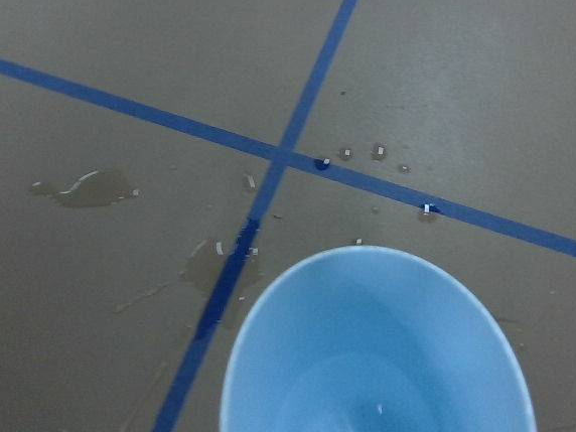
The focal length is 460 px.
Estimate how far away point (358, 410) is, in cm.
19.9
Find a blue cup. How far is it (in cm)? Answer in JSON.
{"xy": [395, 323], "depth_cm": 17.4}
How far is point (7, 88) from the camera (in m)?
0.305
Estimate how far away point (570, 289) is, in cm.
24.7
